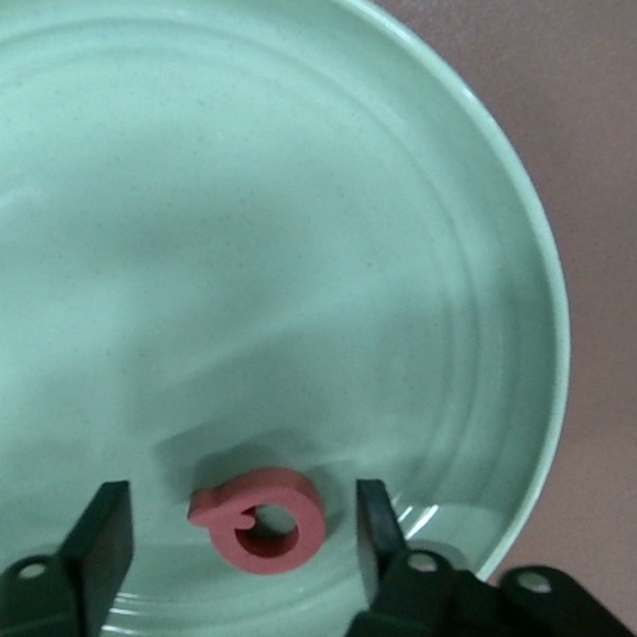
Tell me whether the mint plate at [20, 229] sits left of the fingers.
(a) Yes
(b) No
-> a
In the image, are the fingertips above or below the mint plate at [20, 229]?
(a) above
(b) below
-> b
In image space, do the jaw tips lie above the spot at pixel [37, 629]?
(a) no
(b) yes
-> b
